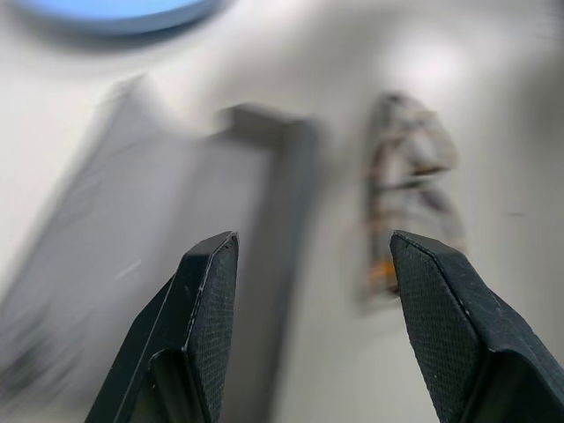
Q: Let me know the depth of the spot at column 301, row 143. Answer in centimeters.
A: Roughly 21.0 cm.
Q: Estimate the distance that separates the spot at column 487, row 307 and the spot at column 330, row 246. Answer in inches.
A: Roughly 4.6 in.
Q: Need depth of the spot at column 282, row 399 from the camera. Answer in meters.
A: Roughly 0.139 m.
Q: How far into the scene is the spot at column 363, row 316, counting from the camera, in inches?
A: Roughly 6.3 in.
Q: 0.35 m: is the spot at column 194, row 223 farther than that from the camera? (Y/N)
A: N.
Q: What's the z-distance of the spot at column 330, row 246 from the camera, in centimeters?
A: Roughly 17.9 cm.
